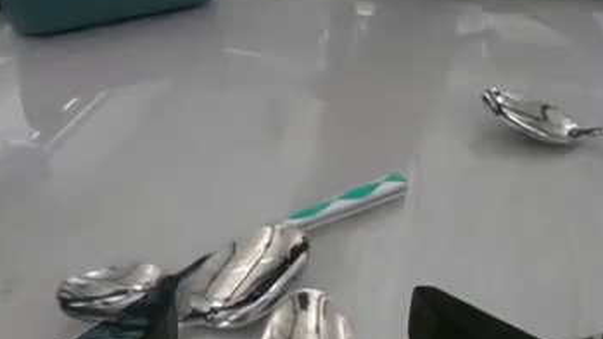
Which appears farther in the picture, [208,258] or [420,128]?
[420,128]

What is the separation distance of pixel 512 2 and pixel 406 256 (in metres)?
0.332

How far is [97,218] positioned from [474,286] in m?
0.185

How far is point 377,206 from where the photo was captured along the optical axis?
292 millimetres

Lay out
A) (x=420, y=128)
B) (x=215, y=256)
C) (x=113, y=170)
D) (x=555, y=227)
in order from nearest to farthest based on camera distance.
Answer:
1. (x=215, y=256)
2. (x=555, y=227)
3. (x=113, y=170)
4. (x=420, y=128)

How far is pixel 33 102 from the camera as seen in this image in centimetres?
37.6

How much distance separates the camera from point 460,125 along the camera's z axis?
35.4 cm

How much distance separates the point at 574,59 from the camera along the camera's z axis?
1.387 feet

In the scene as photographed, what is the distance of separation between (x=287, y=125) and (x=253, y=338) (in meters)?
0.163

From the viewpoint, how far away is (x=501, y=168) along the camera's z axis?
0.319m

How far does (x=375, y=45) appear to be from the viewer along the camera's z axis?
44.6cm

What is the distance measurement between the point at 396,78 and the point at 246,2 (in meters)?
0.188

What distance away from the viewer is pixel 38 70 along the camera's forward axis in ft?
1.370

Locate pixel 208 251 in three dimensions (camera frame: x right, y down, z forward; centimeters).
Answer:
(-4.5, 3.9, 26.1)

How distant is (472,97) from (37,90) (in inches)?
11.78

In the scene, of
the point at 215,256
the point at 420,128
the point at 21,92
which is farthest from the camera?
the point at 21,92

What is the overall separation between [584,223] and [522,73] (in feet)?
0.507

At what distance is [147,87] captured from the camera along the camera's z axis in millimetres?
395

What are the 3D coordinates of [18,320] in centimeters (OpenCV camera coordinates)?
(-12.2, 6.5, 22.4)

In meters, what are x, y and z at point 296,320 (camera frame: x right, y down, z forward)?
(-0.002, 0.056, 0.204)

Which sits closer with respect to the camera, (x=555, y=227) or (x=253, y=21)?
(x=555, y=227)

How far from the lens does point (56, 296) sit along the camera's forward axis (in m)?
0.236

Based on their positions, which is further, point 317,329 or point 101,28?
point 101,28
